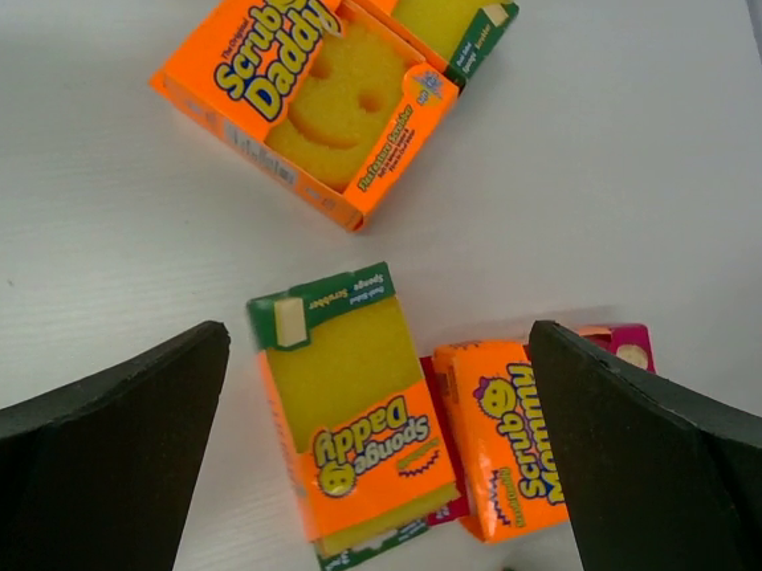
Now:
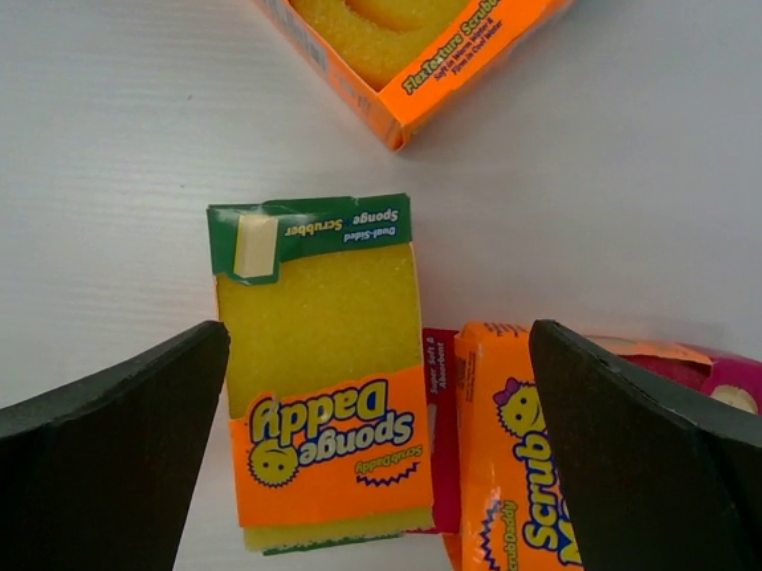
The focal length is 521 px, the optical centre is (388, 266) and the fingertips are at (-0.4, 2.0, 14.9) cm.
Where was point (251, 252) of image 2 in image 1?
[288, 326]
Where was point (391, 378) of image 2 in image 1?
[405, 393]
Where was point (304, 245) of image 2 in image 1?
[323, 313]
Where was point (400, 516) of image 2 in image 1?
[435, 494]
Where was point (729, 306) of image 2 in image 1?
[611, 290]
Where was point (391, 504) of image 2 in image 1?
[427, 486]
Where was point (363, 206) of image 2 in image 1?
[358, 276]
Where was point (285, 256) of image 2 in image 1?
[312, 324]
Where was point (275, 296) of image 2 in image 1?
[310, 355]
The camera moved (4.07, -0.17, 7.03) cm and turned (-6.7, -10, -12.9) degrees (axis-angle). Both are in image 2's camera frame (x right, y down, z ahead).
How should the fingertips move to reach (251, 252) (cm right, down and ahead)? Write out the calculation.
In image 1: (288, 326)
Lens distortion: small
Without the rotation = (288, 326) rotated by (6.7, 10, 12.9) degrees = (376, 251)
Disparity in x = 376 - 251 = 125 px
Pixels from centre = 376 - 388 = -12 px
Depth = (focal length * move right - pixels from centre * move ahead) / disparity = (521 * 4.07 - (-12) * 7.03) / 125 = (2120.47 - (-84.36)) / 125 = 2204.83 / 125 = 17.6 cm
Right of the camera = (x - centre x) * depth / focal length = (251 - 388) * 17.6 / 521 = -4.6 cm
Down from the camera = (y - centre y) * depth / focal length = (252 - 266) * 17.6 / 521 = -0.5 cm
Offset = (right, down, depth) - fingertips = (-4.6, -0.5, 17.6) - (-0.4, 2.0, 14.9) = (-4.2, -2.5, 2.7) cm
Would closing now pinch that exact spot? no
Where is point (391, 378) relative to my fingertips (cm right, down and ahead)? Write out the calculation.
In image 1: (405, 393)
Lens distortion: small
Without the rotation = (405, 393) rotated by (6.7, 10, 12.9) degrees = (473, 343)
Disparity in x = 473 - 391 = 82 px
Pixels from centre = 473 - 388 = 85 px
Depth = (focal length * move right - pixels from centre * move ahead) / disparity = (521 * 4.07 - 85 * 7.03) / 82 = (2120.47 - 597.55) / 82 = 1522.92 / 82 = 18.6 cm
Right of the camera = (x - centre x) * depth / focal length = (391 - 388) * 18.6 / 521 = 0.1 cm
Down from the camera = (y - centre y) * depth / focal length = (378 - 266) * 18.6 / 521 = 4.0 cm
Offset = (right, down, depth) - fingertips = (0.1, 4.0, 18.6) - (-0.4, 2.0, 14.9) = (0.5, 2.0, 3.7) cm
Would closing now pinch that exact spot? no
